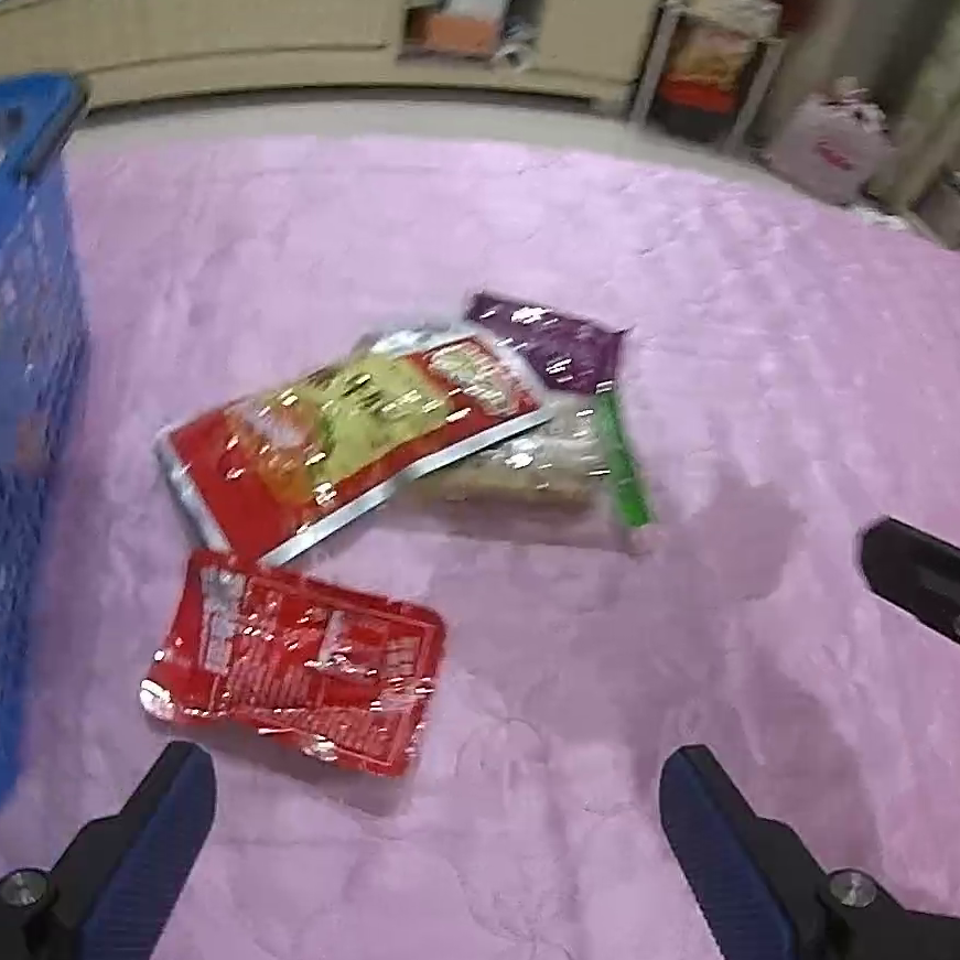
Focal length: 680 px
Moving the center of a region of interest from the small red pack at (x=302, y=670) over to the green strip, is the horizontal move to the right or left?
Right.
To tow the green strip farther from the small red pack at (x=302, y=670), which way should the robot drag it, right or left?
Right.
Reading the photo as a north-up map, which of the green strip or the small red pack at (x=302, y=670) would you reach first when walking in from its southern edge?
The small red pack.
